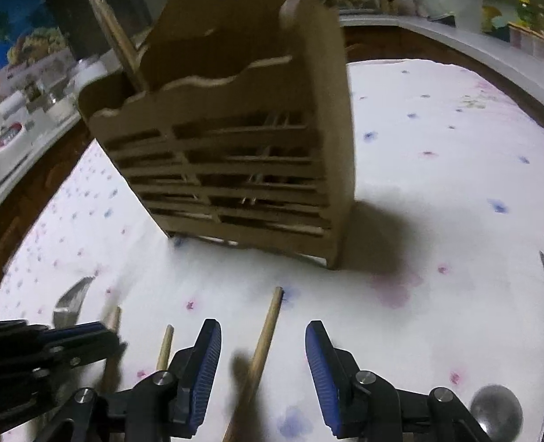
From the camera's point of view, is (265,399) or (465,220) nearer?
(265,399)

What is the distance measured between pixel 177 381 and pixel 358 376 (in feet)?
0.19

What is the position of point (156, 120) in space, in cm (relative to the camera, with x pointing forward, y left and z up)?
(11.8, 5.5, 5.1)

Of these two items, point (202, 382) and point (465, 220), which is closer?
point (202, 382)

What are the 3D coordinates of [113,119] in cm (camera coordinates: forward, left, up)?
(12.6, 8.7, 6.0)

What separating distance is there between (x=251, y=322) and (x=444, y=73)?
1.511ft

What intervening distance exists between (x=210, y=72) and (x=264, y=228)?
0.307 ft

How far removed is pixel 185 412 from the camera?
0.06 m

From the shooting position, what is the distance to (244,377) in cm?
11.9

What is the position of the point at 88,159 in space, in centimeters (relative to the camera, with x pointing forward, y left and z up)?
(45.4, 37.0, 14.0)

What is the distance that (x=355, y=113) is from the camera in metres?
0.28

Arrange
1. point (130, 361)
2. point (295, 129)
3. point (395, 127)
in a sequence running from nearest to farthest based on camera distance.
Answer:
point (295, 129) → point (130, 361) → point (395, 127)

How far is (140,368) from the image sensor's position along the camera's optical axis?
0.13 meters

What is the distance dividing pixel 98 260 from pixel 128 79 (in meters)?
0.16

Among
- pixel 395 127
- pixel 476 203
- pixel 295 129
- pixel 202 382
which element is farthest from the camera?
pixel 395 127

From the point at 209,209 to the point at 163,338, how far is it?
8.4 cm

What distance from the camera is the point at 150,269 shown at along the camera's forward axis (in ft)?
0.62

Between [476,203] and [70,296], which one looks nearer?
[476,203]

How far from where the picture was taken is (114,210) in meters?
0.27

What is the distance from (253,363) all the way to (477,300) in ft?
0.42

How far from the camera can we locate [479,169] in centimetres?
18.0

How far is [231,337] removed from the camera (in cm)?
13.7

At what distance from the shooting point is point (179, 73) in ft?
0.37
